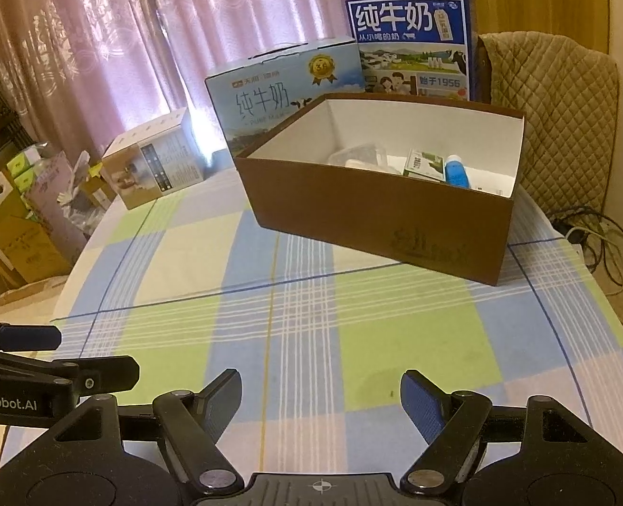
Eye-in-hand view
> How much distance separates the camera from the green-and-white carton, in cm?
46.2 cm
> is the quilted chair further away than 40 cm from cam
Yes
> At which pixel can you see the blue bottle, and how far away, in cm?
x=458, y=171, 48.5 cm
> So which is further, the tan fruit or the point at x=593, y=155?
I'd need a view that shows the tan fruit, and this one doesn't.
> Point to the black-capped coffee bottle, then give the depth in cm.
This photo doesn't show any black-capped coffee bottle.
